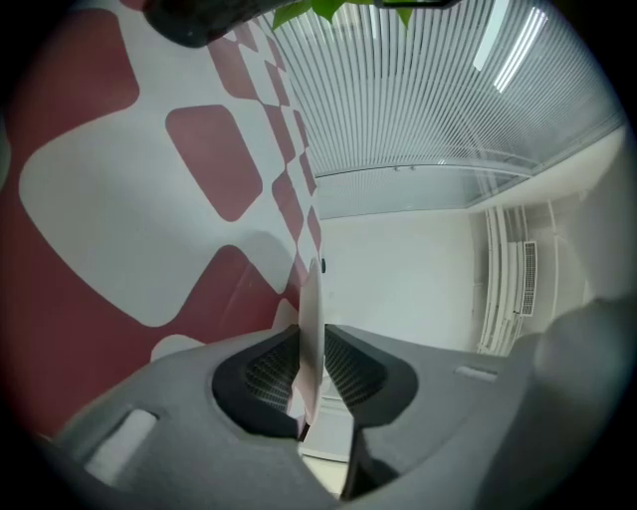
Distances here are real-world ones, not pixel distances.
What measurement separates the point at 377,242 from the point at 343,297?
3.035ft

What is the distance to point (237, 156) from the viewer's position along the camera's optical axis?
0.101 m

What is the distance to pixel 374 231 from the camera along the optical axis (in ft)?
6.426

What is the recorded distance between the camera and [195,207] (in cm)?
7.0

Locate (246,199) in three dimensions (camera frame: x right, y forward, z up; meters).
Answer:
(-0.058, 0.114, 0.046)

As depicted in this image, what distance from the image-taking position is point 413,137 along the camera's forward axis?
0.515m

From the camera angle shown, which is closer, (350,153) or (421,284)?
(350,153)

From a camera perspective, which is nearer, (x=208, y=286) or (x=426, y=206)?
(x=208, y=286)

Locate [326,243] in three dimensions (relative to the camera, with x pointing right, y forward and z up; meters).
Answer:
(0.149, 2.168, 0.163)

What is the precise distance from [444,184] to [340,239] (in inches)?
55.26

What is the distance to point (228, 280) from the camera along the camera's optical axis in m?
0.092

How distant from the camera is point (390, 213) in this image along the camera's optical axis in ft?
6.127

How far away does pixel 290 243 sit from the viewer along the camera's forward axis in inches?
7.36

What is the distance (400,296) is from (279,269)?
2210mm

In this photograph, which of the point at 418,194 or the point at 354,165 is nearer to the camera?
the point at 354,165

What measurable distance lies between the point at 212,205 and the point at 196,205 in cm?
1.2

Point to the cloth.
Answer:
(110, 200)

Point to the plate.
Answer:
(310, 298)

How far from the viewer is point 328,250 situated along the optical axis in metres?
2.168
